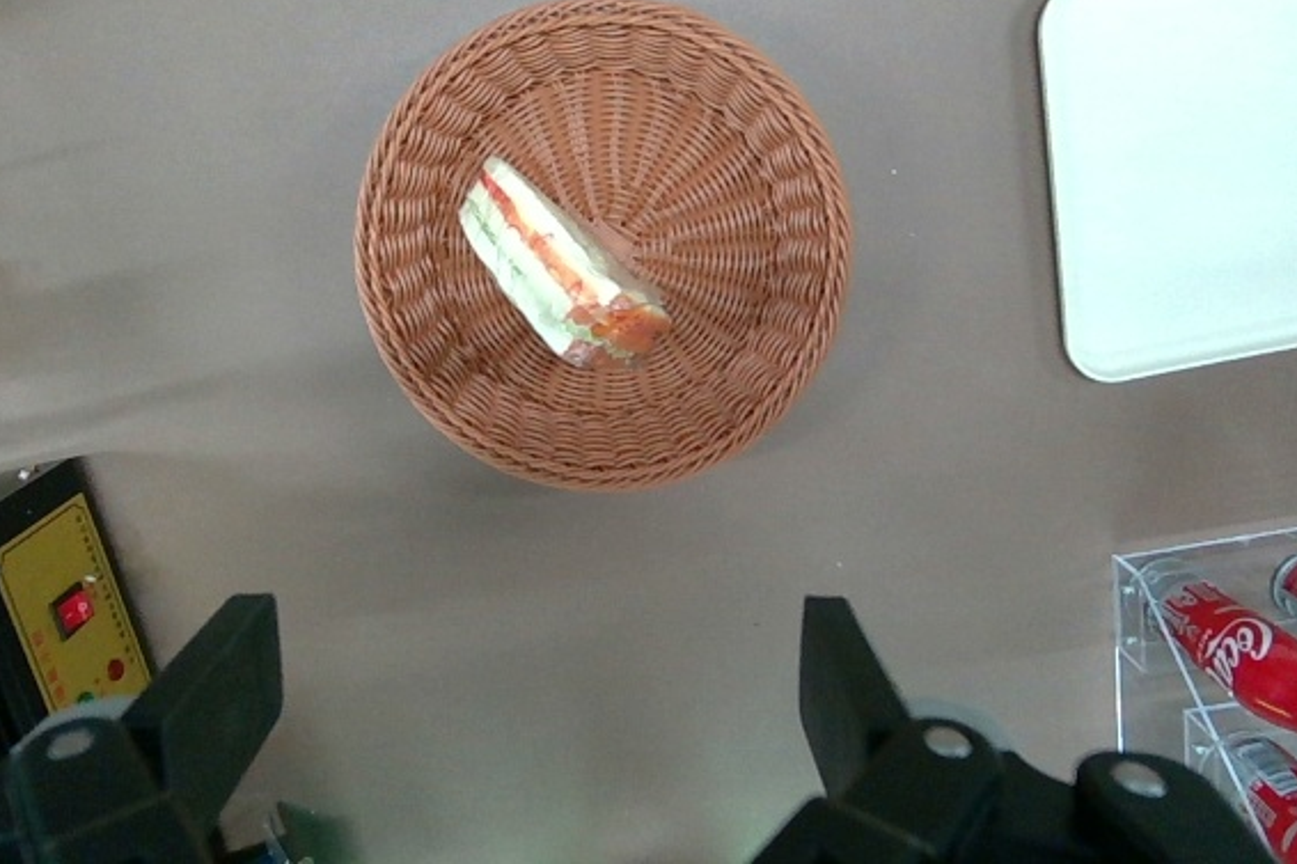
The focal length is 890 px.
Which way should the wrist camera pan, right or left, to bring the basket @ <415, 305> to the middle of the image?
left
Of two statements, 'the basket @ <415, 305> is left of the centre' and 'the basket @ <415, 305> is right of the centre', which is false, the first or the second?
the second
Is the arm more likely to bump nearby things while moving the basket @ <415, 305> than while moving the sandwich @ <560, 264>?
yes
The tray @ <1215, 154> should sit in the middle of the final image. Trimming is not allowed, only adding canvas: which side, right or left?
right
